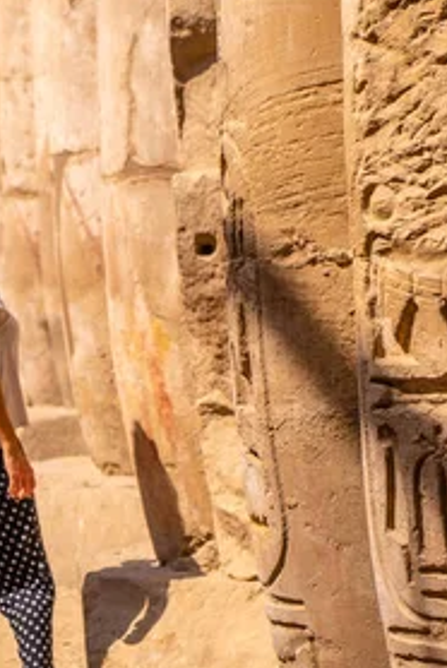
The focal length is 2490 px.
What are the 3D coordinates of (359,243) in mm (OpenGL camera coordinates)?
(243, 162, -4452)

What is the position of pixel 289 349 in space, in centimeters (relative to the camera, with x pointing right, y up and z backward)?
(12, -3, -465)

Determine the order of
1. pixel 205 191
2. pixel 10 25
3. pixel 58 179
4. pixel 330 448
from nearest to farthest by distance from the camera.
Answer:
pixel 330 448 → pixel 205 191 → pixel 58 179 → pixel 10 25

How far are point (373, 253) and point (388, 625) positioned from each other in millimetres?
668

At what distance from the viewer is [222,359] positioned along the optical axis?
275 inches

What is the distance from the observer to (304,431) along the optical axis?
465 cm

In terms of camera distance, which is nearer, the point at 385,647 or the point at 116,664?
the point at 385,647

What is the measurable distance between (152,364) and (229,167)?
143 inches

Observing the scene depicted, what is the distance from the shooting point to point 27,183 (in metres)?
14.0

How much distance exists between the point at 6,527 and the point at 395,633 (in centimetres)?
291

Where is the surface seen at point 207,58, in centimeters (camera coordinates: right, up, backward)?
(-4, 79, -712)

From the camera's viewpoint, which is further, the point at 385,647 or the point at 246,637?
the point at 246,637

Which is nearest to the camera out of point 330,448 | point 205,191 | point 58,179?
point 330,448

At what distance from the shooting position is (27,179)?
14024 millimetres

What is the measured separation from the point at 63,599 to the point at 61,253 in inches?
87.5

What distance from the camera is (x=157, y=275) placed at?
27.6ft

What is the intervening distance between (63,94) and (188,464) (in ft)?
12.3

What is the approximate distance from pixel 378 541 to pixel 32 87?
9840 millimetres

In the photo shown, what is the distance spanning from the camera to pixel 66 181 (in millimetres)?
11092

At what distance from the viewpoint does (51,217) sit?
11612 millimetres

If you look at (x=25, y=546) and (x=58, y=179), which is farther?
(x=58, y=179)

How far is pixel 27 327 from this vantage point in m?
13.4

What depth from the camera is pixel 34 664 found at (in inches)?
283
